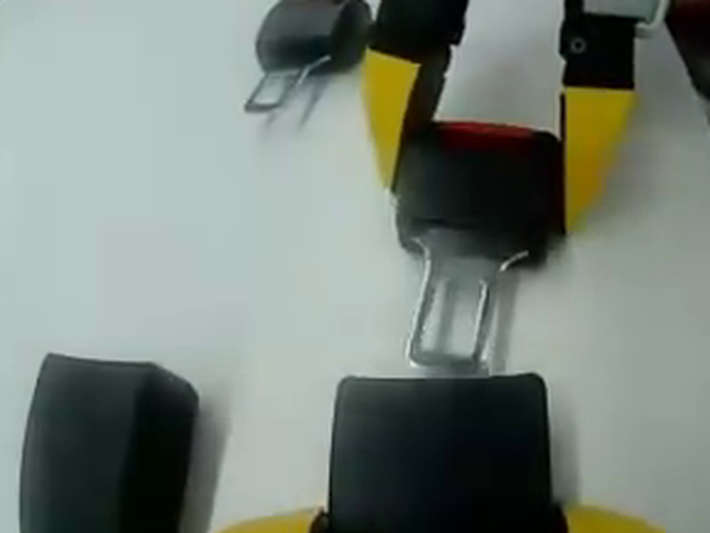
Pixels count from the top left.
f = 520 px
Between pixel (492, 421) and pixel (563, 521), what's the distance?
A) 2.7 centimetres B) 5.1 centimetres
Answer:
A
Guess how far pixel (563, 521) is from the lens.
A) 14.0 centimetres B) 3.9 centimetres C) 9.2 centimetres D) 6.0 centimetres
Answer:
C
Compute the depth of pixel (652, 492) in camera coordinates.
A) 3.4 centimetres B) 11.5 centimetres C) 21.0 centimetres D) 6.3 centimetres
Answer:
B
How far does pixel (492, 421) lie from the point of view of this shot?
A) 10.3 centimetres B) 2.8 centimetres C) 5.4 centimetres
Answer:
A
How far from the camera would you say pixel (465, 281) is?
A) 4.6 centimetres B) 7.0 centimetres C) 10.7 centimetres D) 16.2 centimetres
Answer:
D
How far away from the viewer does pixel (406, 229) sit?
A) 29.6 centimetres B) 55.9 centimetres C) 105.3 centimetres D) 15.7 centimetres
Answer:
D
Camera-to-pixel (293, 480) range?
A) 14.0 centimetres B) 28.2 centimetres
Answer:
A
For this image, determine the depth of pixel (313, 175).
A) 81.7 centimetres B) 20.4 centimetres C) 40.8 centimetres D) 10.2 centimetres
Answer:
B
